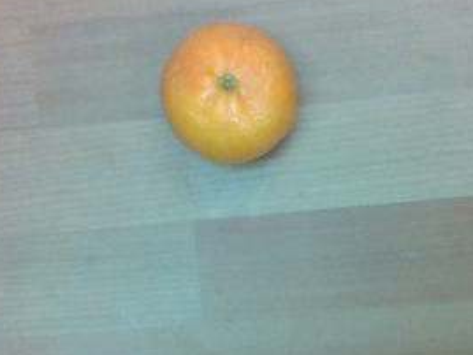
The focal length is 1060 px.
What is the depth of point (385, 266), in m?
0.428
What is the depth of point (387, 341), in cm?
42.6
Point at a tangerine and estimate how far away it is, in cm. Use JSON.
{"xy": [227, 94], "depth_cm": 39.1}
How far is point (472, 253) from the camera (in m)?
0.427
